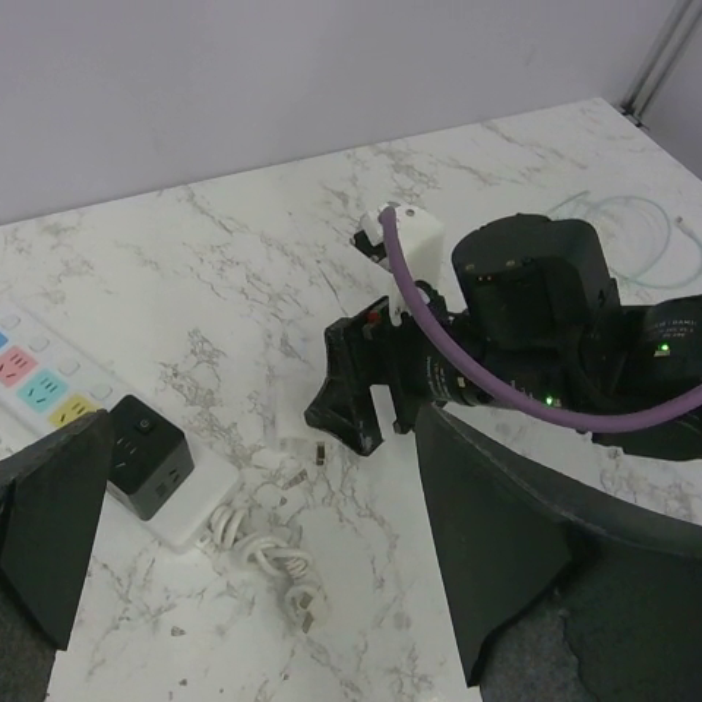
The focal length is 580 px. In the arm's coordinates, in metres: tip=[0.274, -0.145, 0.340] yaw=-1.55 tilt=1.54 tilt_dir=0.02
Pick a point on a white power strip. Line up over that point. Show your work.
White power strip: at (28, 369)
Where the gripper would land: (263, 658)
Error right in the image ≈ -0.210 m
Error up in the image ≈ 0.225 m
Image right, in the arm's axes = (cos(yaw), sin(yaw)) = (cos(-1.55), sin(-1.55)) = (0.021, -1.000)
Image up, in the arm's axes = (-sin(yaw), cos(yaw)) = (1.000, 0.021)
Move = error right * image right + error up * image up = -0.210 * (0.021, -1.000) + 0.225 * (1.000, 0.021) = (0.221, 0.215) m
Target = tip + move = (0.274, -0.145) + (0.221, 0.215) = (0.495, 0.070) m
Distance to move = sqrt(0.221^2 + 0.215^2) = 0.308 m
Lined up before moving (within 0.02 m)? 0.308 >= 0.02, so no
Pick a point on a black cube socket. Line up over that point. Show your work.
Black cube socket: at (151, 467)
Where the gripper would land: (263, 658)
Error right in the image ≈ -0.077 m
Error up in the image ≈ 0.104 m
Image right, in the arm's axes = (cos(yaw), sin(yaw)) = (cos(-1.55), sin(-1.55)) = (0.021, -1.000)
Image up, in the arm's axes = (-sin(yaw), cos(yaw)) = (1.000, 0.021)
Move = error right * image right + error up * image up = -0.077 * (0.021, -1.000) + 0.104 * (1.000, 0.021) = (0.102, 0.079) m
Target = tip + move = (0.274, -0.145) + (0.102, 0.079) = (0.376, -0.066) m
Distance to move = sqrt(0.102^2 + 0.079^2) = 0.129 m
Lined up before moving (within 0.02 m)? 0.129 >= 0.02, so no
